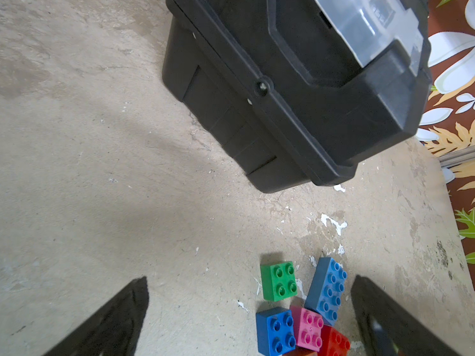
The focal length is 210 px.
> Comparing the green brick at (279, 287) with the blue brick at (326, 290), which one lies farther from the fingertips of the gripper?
blue brick
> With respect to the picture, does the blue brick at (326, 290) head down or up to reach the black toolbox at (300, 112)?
up
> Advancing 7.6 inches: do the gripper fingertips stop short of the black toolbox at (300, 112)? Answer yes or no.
no
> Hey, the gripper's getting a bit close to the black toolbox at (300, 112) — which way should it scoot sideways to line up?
right
